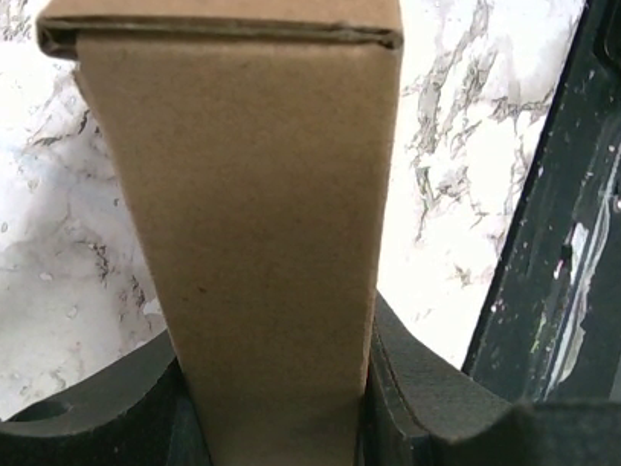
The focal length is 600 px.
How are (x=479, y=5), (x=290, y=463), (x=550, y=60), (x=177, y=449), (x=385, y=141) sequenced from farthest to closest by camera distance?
1. (x=550, y=60)
2. (x=479, y=5)
3. (x=290, y=463)
4. (x=177, y=449)
5. (x=385, y=141)

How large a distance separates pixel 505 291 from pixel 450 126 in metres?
0.105

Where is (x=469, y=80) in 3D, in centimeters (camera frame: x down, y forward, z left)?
(-8.8, 34.2, -9.2)

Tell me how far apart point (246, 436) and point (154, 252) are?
4.8cm

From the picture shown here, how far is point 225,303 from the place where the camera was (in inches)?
3.06

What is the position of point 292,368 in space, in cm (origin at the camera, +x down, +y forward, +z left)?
(2.0, 8.9, 0.3)

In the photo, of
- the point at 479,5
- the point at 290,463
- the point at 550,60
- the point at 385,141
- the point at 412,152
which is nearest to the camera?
the point at 385,141

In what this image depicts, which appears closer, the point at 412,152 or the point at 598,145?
the point at 412,152

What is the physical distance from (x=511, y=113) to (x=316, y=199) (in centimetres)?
32.7

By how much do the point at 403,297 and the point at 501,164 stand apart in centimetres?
10.5

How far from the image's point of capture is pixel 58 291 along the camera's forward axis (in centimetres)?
23.6

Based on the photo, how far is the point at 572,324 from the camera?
15.10 inches

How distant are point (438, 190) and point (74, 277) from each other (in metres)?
0.193

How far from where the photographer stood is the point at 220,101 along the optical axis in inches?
2.18

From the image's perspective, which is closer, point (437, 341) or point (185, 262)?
point (185, 262)

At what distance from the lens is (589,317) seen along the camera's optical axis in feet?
1.284

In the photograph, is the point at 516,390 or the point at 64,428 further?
the point at 516,390

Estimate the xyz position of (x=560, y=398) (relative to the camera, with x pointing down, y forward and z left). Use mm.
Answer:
(104, 375, -158)

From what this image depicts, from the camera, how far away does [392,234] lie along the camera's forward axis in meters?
0.315

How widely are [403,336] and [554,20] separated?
344mm

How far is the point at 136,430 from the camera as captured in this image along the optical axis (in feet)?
0.235

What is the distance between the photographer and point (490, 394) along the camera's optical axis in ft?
0.267

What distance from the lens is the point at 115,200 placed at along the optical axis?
246 mm
